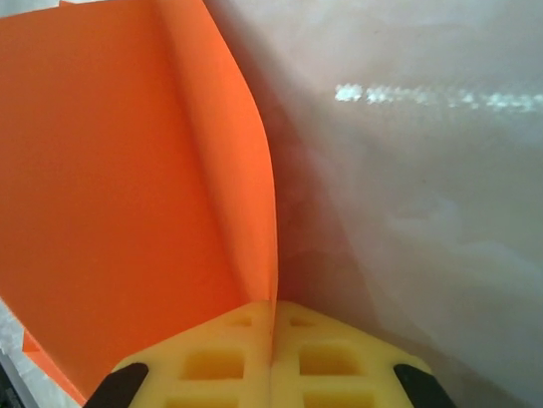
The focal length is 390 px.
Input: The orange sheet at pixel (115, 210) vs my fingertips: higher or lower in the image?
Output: higher
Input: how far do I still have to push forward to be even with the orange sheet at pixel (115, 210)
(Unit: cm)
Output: 0.8
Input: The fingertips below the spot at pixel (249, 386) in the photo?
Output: no
